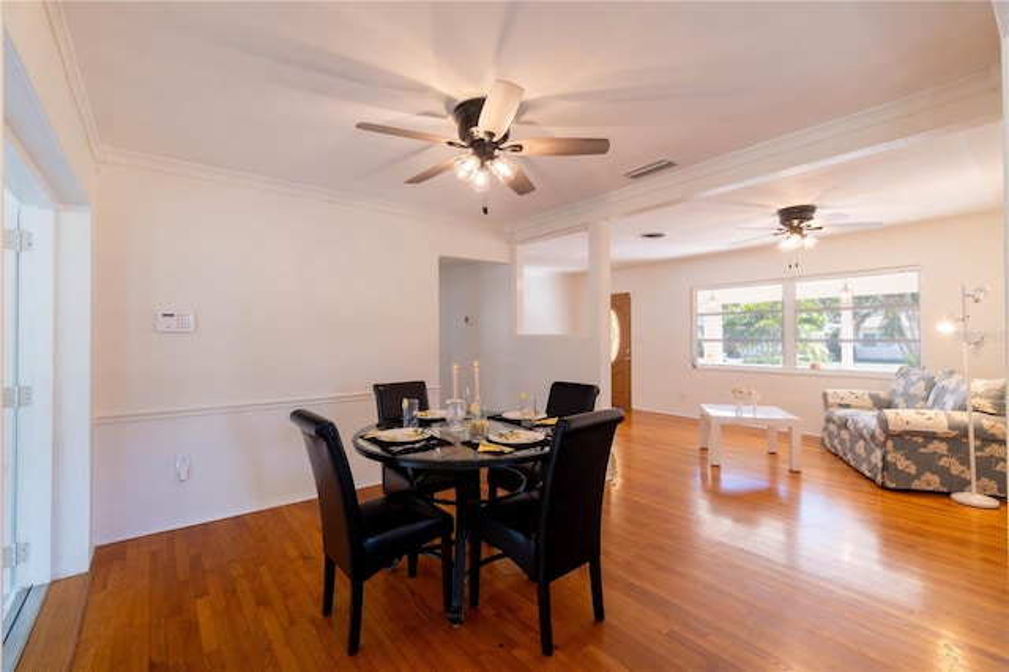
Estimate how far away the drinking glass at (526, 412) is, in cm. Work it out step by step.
Edges: (526, 392), (526, 427)
True size ≈ 21.5 cm
Apparent size = 427 - 392 = 35 px
Focal length ≈ 470 px
Distance from the camera = focal length · true size / apparent size = 470 · 21.5 / 35 = 288.7 cm
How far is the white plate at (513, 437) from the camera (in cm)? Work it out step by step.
Edges: (487, 437), (546, 437)
True size ≈ 30.0 cm
Apparent size = 546 - 487 = 59 px
Distance from the camera = focal length · true size / apparent size = 470 · 30.0 / 59 = 239.0 cm
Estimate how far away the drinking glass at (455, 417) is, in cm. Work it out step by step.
Edges: (455, 398), (455, 431)
True size ≈ 19.4 cm
Apparent size = 431 - 398 = 33 px
Distance from the camera = focal length · true size / apparent size = 470 · 19.4 / 33 = 276.3 cm
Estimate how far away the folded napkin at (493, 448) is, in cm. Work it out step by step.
Edges: (477, 447), (514, 449)
True size ≈ 17.5 cm
Apparent size = √((514 - 477)² + (449 - 447)²) = 37 px
Distance from the camera = focal length · true size / apparent size = 470 · 17.5 / 37 = 222.3 cm
